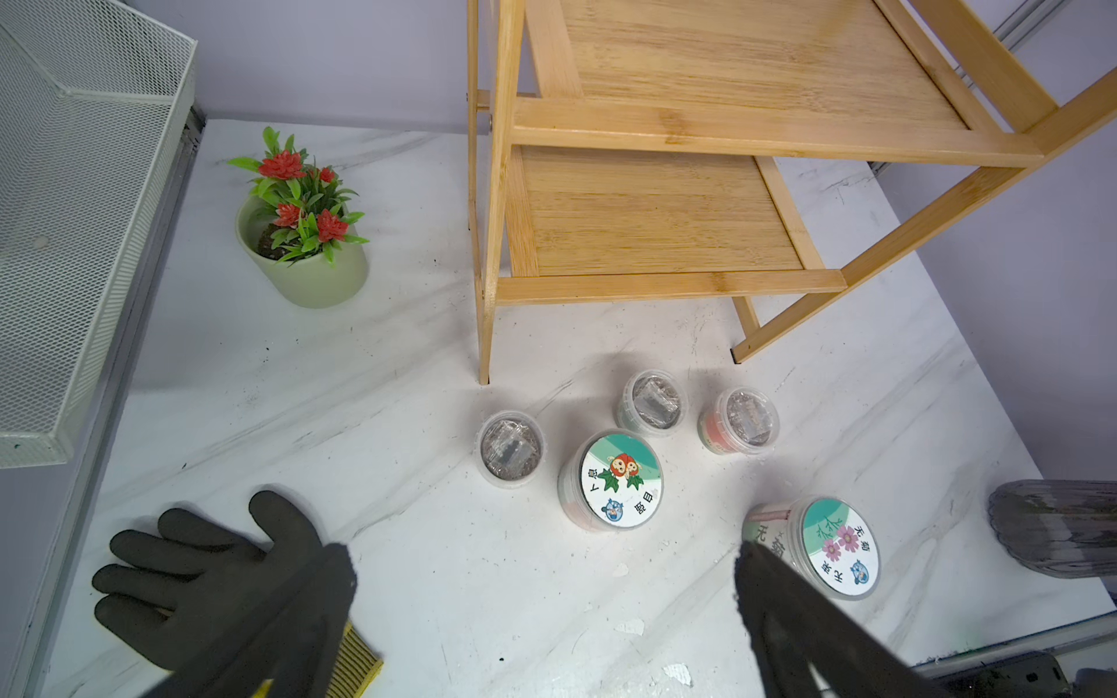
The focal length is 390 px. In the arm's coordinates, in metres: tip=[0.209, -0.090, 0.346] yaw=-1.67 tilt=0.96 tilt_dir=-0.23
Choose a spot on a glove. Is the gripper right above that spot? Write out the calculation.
Glove: pixel (206, 561)
Where the gripper would land: (489, 562)
Error right in the picture ≈ -0.237 m
Error up in the picture ≈ 0.001 m
Picture right, in the arm's axes = (cos(yaw), sin(yaw)) = (cos(-1.67), sin(-1.67)) = (-0.099, -0.995)
Picture up, in the arm's axes = (-sin(yaw), cos(yaw)) = (0.995, -0.099)
Move = error right × picture right + error up × picture up = -0.237 × (-0.099, -0.995) + 0.001 × (0.995, -0.099) = (0.024, 0.236) m
New position = tip + move = (0.209, -0.090) + (0.024, 0.236) = (0.233, 0.146) m
Distance to move = √(0.024² + 0.236²) = 0.237 m
Lined up (within 0.02 m)? 0.237 ≥ 0.02, so no
